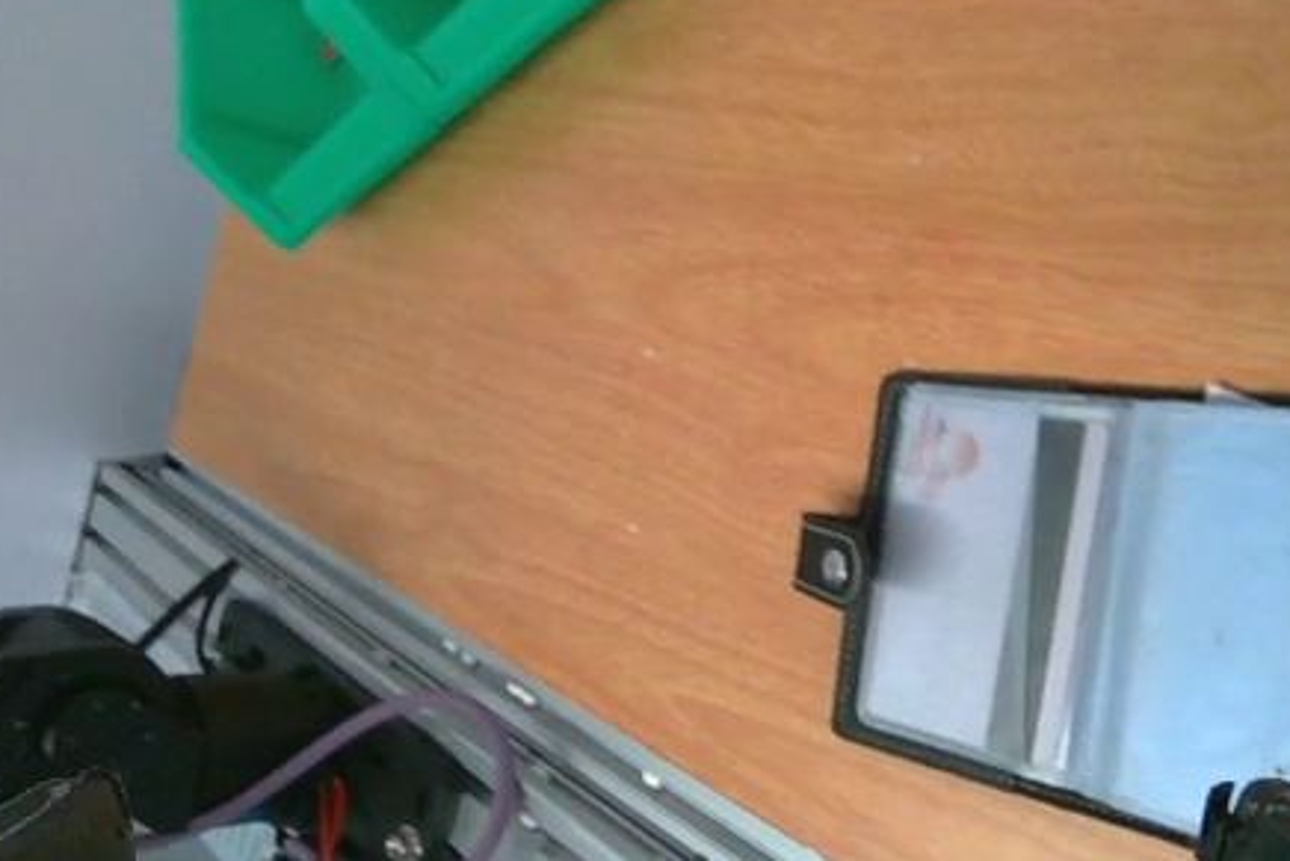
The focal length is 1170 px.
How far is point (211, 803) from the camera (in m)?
0.439
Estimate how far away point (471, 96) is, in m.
0.460
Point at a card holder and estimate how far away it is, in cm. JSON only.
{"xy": [1031, 599], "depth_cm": 28.8}
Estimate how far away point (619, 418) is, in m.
0.411
